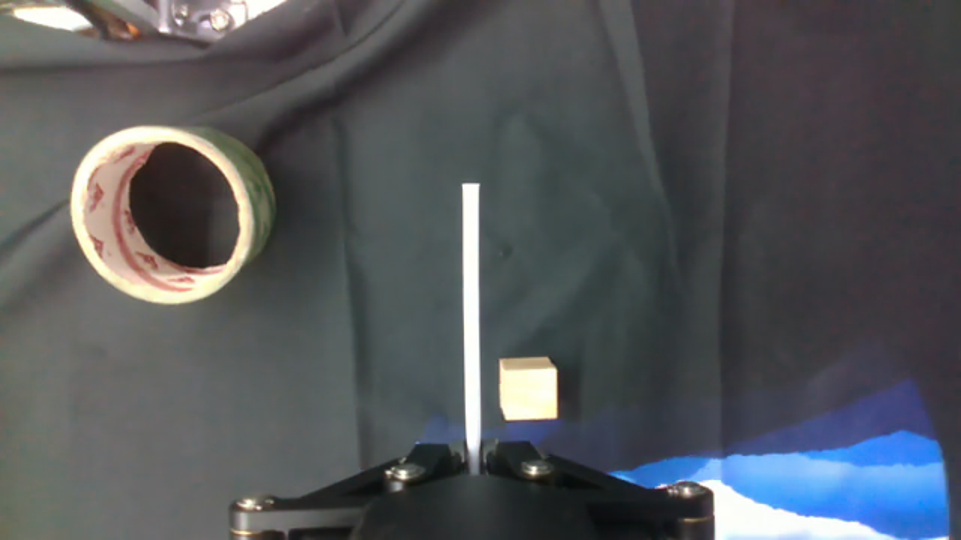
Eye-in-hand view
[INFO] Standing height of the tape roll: 66 mm
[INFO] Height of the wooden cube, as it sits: 27 mm
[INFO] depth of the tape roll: 349 mm
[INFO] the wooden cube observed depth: 389 mm
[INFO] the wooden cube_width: 32 mm
